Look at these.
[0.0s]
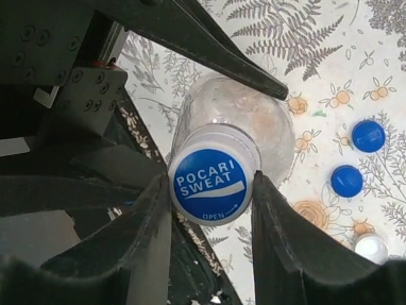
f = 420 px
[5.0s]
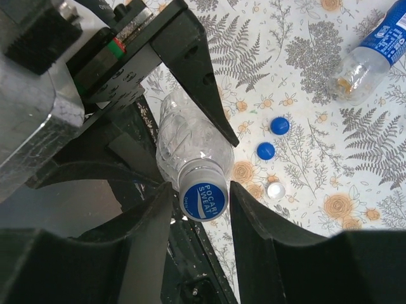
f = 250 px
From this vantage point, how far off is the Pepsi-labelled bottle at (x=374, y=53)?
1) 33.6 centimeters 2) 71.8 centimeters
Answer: 1)
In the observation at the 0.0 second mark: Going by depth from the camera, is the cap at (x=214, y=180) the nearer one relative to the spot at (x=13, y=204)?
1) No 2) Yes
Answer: 2)
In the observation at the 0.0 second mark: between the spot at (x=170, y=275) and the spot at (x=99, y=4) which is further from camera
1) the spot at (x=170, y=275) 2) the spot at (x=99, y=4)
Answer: 2)
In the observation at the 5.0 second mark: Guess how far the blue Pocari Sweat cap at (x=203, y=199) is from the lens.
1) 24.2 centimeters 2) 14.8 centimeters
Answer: 2)
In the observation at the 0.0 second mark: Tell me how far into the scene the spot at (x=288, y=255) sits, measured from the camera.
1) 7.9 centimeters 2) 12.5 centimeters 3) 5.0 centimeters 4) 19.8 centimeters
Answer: 1)
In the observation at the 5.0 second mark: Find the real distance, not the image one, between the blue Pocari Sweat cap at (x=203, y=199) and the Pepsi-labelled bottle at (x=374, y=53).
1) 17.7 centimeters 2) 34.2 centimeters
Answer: 2)
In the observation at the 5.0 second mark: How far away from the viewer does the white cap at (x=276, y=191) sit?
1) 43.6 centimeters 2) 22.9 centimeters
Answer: 1)
